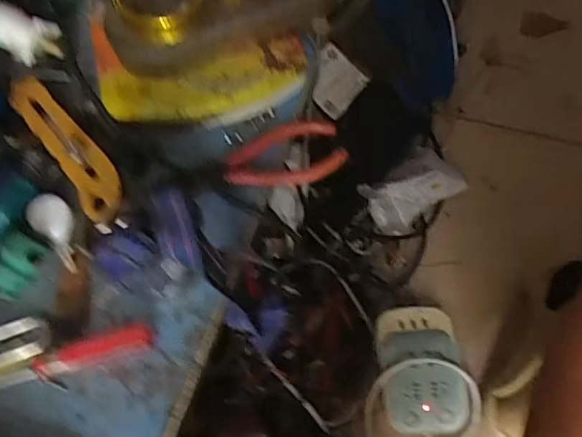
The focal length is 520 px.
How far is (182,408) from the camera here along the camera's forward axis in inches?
13.33

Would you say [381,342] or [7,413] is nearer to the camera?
[7,413]

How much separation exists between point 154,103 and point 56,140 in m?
0.082

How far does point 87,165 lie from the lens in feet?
1.276

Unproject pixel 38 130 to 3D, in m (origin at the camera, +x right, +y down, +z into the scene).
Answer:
(-0.196, -0.068, 0.398)

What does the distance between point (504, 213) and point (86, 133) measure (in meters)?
0.756

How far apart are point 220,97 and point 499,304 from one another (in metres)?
0.621

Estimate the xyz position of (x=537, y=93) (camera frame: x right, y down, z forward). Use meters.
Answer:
(0.489, -0.247, 1.035)

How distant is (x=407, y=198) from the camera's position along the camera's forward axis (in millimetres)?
849

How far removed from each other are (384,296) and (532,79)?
54.9cm

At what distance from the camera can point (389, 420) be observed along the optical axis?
29.54 inches

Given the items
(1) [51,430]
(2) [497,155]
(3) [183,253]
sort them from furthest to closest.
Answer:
(2) [497,155], (1) [51,430], (3) [183,253]

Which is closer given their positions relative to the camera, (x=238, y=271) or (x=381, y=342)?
(x=238, y=271)

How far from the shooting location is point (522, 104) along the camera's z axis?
1.035 m

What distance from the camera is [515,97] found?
102.5 cm

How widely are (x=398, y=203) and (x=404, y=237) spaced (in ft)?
0.181

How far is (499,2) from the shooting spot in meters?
1.093

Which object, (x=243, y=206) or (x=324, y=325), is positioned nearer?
(x=243, y=206)

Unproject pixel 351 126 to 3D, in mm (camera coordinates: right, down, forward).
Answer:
(98, -150, 846)

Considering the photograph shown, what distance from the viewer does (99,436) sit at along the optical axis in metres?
0.330

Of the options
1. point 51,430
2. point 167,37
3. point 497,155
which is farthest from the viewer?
point 497,155

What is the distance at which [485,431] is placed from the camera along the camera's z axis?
0.757m

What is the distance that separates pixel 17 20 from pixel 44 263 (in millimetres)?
196
